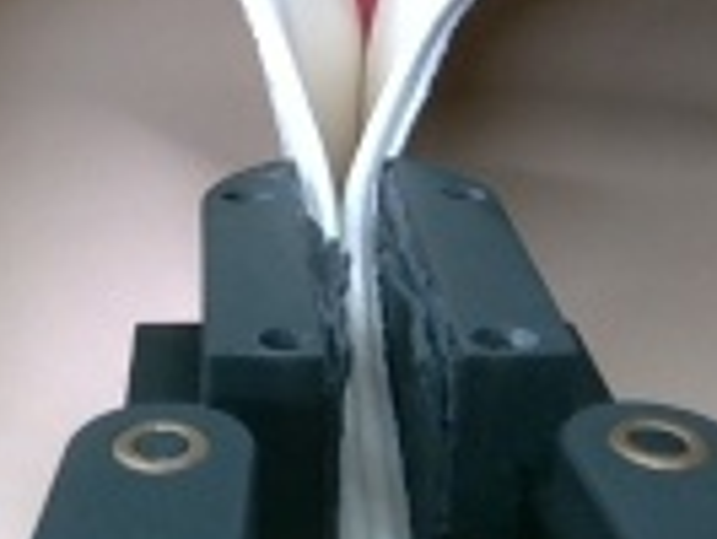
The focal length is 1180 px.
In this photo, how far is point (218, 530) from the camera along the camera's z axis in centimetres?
6.4

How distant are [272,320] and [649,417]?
0.085 ft

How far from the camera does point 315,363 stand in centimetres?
7.9

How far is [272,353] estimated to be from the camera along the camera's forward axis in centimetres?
7.9

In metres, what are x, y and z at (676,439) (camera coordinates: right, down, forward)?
(0.019, 0.010, 0.074)

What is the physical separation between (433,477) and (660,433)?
0.016m

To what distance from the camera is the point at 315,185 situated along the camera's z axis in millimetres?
109

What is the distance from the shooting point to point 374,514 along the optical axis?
0.090m

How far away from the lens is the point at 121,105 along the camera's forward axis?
0.164 metres

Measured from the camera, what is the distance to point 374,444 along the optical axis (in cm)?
9.3

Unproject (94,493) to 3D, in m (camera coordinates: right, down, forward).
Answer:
(-0.015, 0.013, 0.067)

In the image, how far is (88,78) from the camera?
16.4cm

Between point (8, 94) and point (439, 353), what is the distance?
0.104 meters
